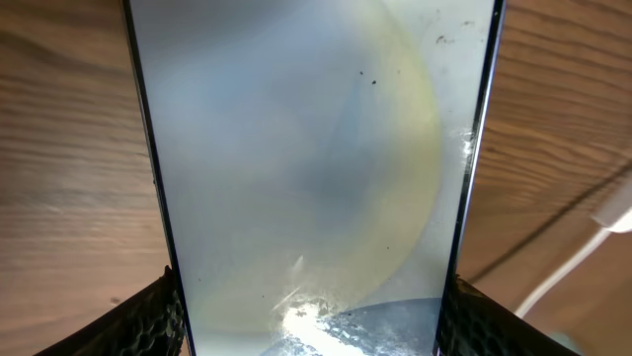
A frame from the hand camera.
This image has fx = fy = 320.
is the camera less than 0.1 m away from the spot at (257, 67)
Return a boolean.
true
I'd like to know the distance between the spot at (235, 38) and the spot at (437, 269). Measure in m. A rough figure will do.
0.07 m
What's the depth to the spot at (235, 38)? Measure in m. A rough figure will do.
0.06 m
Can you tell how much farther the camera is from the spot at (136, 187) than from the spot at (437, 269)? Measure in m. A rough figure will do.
0.07 m
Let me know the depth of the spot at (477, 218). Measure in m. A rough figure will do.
0.28 m
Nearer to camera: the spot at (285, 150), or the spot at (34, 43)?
the spot at (285, 150)
